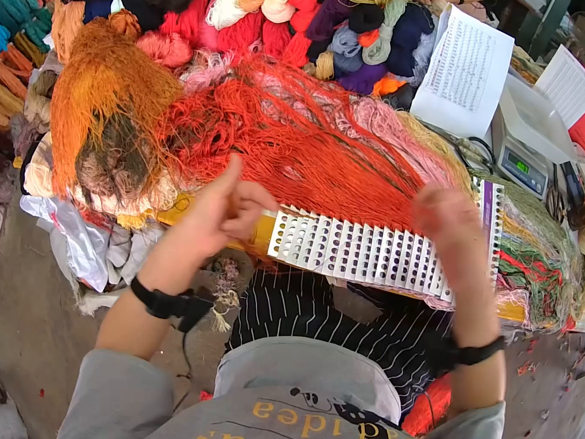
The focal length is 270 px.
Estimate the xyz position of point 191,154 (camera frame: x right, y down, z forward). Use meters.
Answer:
(-0.184, -0.121, 0.454)

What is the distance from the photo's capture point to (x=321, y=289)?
0.569 m

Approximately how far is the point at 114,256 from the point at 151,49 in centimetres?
72.2

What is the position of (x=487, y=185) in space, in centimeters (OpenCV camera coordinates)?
(39.2, -6.8, 42.1)

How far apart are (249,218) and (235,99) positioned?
0.259 m

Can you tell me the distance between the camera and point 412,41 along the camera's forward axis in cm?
38.8

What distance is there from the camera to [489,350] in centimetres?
22.8

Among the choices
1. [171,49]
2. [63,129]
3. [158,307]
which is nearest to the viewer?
[158,307]

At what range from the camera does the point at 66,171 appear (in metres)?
0.390

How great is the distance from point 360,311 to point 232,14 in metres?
1.090

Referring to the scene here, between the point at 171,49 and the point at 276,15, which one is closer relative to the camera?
the point at 276,15

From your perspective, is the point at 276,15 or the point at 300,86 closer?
the point at 276,15

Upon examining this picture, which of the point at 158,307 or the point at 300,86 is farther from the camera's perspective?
the point at 300,86

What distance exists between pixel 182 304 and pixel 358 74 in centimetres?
49.6

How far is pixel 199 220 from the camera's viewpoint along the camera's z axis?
274 mm

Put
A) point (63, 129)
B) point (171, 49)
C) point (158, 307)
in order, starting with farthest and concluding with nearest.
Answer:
point (171, 49), point (63, 129), point (158, 307)

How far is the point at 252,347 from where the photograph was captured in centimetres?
43.0

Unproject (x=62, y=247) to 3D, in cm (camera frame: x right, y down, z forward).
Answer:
(-99.1, 12.0, 81.9)

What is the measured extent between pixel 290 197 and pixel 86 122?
39.9 centimetres

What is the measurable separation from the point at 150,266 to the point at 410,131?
537mm

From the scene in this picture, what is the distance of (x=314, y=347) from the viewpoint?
1.310 ft

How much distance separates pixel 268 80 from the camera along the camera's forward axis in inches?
17.79

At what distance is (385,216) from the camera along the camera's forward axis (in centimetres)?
42.7
